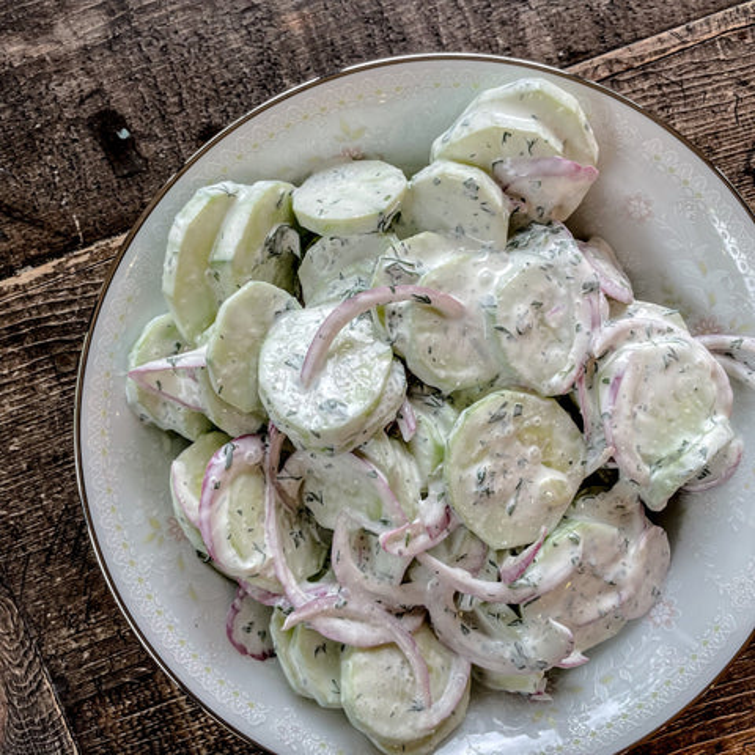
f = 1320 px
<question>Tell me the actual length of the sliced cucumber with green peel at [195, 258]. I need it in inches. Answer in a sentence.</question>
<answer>The object referred to as the sliced cucumber with green peel at [195, 258] is roughly 1.7 inches long.</answer>
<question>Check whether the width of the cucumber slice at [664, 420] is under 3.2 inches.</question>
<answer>yes</answer>
